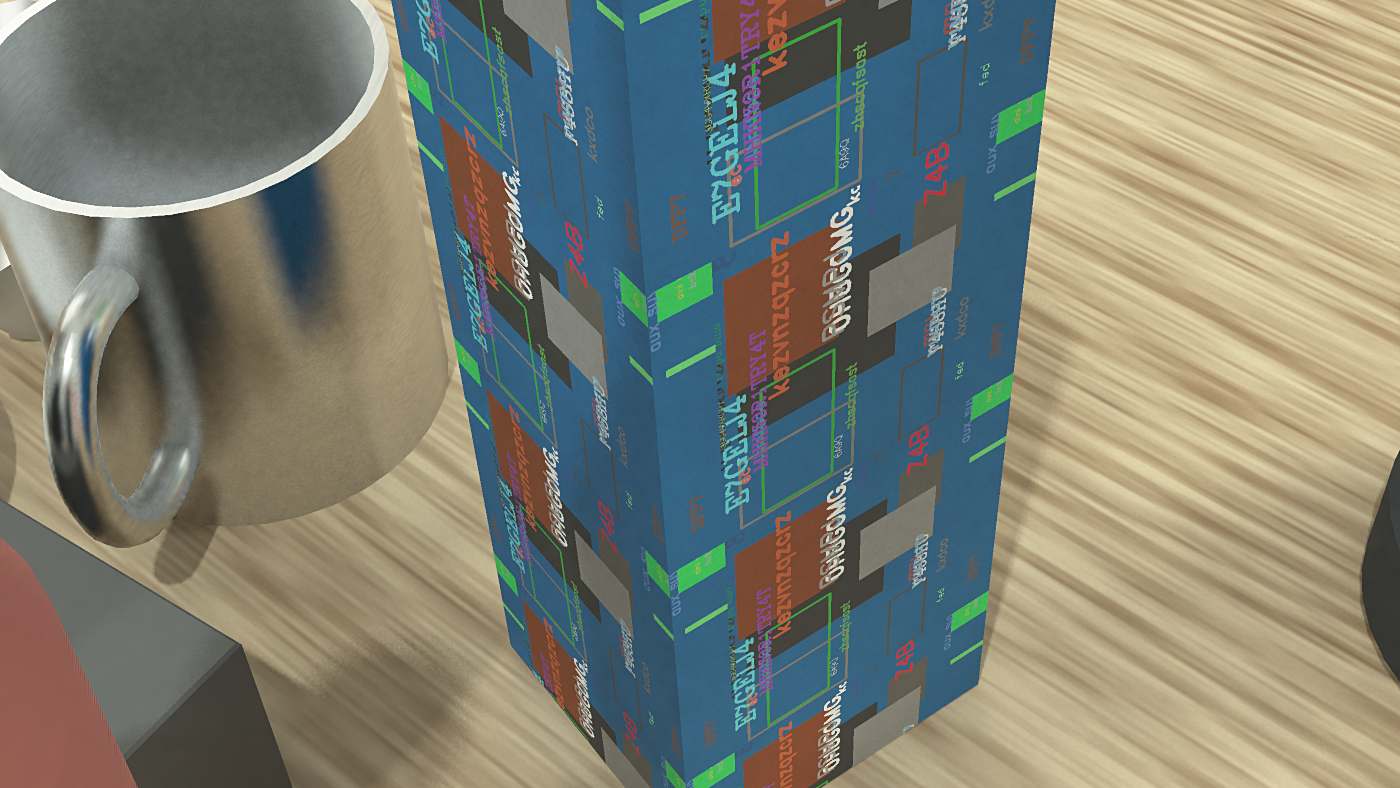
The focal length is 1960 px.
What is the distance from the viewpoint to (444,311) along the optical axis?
491 millimetres

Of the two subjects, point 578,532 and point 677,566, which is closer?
point 677,566

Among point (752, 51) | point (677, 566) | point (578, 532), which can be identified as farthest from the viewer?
point (578, 532)

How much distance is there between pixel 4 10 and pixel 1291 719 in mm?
384

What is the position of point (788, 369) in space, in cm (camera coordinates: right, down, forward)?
(1.3, -0.4, 29.8)

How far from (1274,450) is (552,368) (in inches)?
8.16

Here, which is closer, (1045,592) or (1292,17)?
(1045,592)

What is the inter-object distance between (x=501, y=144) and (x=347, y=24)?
16.0 centimetres

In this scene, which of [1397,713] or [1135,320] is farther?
[1135,320]

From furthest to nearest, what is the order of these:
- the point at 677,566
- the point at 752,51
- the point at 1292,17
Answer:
the point at 1292,17
the point at 677,566
the point at 752,51

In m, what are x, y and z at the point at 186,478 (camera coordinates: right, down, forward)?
(-0.111, 0.018, 0.425)

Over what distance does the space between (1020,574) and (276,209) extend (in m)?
0.18

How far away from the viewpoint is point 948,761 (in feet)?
1.30

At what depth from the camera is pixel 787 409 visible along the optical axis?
0.30m

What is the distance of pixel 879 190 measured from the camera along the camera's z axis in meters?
0.28

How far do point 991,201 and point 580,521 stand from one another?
0.297ft

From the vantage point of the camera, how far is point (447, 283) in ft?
1.11

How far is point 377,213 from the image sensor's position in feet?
1.35

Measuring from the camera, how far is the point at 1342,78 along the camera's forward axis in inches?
21.28

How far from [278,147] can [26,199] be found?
0.10 metres

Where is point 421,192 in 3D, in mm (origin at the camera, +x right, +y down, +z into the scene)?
(-74, -54, 523)

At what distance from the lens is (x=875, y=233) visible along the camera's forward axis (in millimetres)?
290

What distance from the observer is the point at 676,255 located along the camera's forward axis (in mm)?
266
